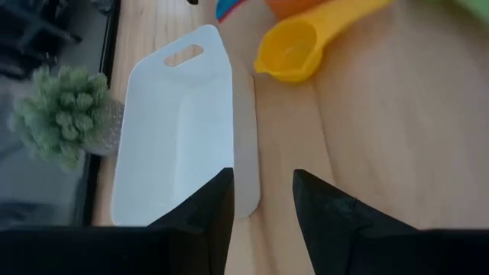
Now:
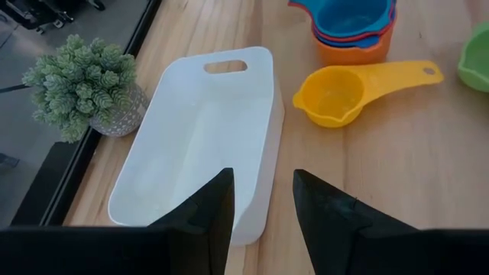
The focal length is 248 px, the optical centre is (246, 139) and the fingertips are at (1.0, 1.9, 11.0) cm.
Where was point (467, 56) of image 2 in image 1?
out of view
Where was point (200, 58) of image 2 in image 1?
[157, 54]
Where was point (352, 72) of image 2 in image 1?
[302, 20]
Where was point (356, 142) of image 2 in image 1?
[326, 90]
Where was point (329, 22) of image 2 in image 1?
out of view
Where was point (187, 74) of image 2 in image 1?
[152, 73]
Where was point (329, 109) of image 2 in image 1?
[293, 64]
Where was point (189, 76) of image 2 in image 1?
[154, 74]
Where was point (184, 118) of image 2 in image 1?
[164, 116]
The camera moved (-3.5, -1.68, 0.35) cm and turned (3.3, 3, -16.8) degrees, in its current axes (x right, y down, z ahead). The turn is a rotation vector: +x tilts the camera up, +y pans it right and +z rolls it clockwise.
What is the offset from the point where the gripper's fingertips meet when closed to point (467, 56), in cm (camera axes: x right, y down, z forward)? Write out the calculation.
Same point in image 1: out of view, so can't triangulate
Depth by eye: about 22.3 cm
Right of the camera: about 20.2 cm
Down from the camera: about -7.6 cm
Offset = (right, down, depth) - fingertips = (20.2, -7.6, 22.3) - (1.0, 1.9, 11.0) = (19.2, -9.5, 11.3) cm
Between the fingers? no
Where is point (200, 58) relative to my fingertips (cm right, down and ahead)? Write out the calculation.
Same point in image 1: (157, 54)
Lens distortion: small
Corrected for the turn = (157, 54) rotated by (-3.3, -3, 16.8) degrees = (171, 44)
Parallax in x = 171 - 200 = -29 px
Pixels from centre = 171 - 246 = -75 px
Depth = (focal length * move right - pixels from centre * move ahead) / parallax = (248 * (-3.5) - (-75) * 0.35) / (-29) = (-868 - (-26.25)) / (-29) = -841.75 / (-29) = 29.0 cm
Right of the camera = (x - centre x) * depth / focal length = (200 - 246) * 29.0 / 248 = -5.4 cm
Down from the camera = (y - centre y) * depth / focal length = (58 - 139) * 29.0 / 248 = -9.5 cm
Offset = (right, down, depth) - fingertips = (-5.4, -9.5, 29.0) - (1.0, 1.9, 11.0) = (-6.4, -11.4, 18.0) cm
Between the fingers? no
